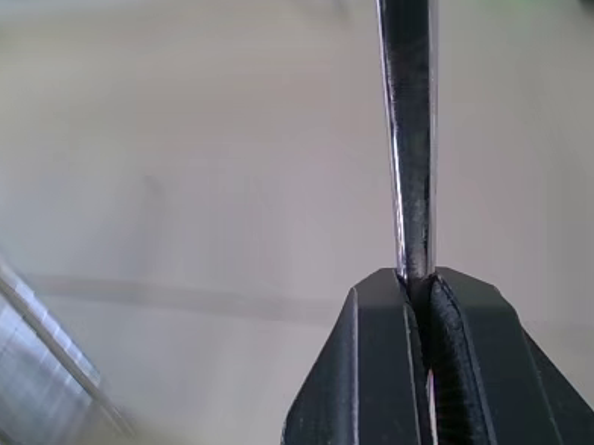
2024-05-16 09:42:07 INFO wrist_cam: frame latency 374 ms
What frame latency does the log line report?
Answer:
374 ms
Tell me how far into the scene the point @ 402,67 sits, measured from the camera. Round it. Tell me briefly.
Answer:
Close to 8 centimetres.
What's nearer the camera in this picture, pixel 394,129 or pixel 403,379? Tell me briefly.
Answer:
Pixel 403,379, by the look of it.
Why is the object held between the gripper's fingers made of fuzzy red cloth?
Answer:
It isn't red cloth; the held object looks like smooth, shiny metal.
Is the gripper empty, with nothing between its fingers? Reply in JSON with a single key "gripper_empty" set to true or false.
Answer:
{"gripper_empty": false}
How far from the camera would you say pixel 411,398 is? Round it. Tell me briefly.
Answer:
I'd say 6 centimetres.
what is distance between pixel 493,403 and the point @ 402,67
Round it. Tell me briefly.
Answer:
About 4 centimetres, straight-line.
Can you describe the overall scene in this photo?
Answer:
A dark gripper at the bottom of the view is holding a thin, shiny metal object that extends up out of the frame. Behind it is a plain, pale, blurry surface with a slightly darker band across it. Part of a see-through or shiny object with a straight edge shows at the lower left.
